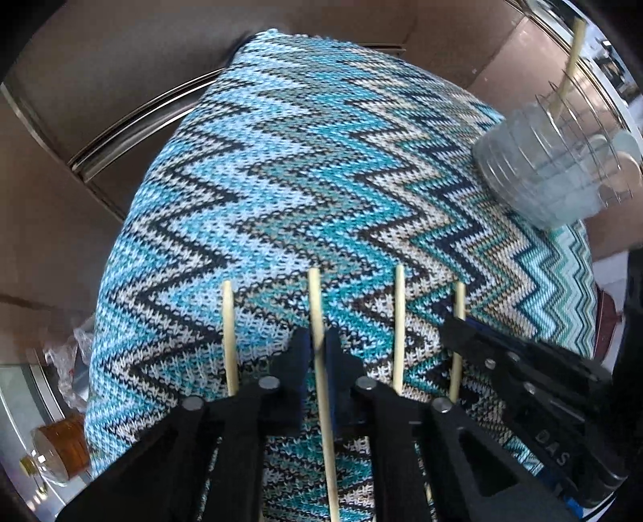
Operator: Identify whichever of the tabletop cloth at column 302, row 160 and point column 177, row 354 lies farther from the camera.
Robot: The tabletop cloth at column 302, row 160
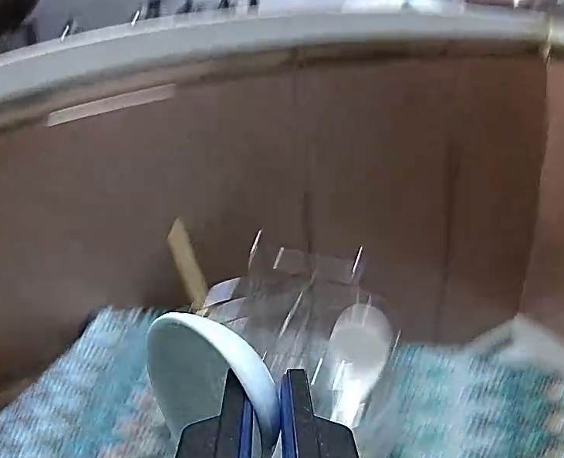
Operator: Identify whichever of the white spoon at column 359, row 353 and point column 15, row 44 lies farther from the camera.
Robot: Point column 15, row 44
